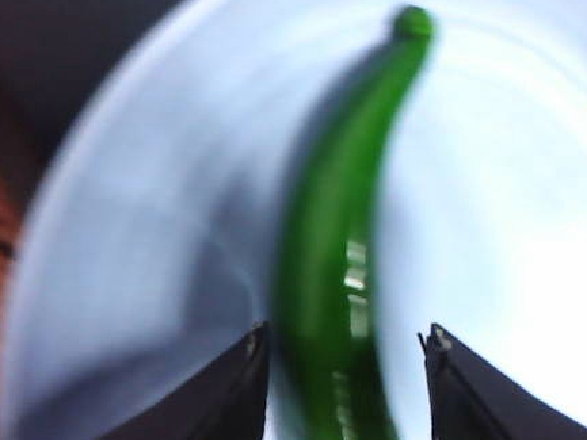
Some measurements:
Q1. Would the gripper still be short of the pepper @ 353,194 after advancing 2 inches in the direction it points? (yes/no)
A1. No

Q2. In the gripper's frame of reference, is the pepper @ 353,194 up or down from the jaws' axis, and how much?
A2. Up 1.1 inches

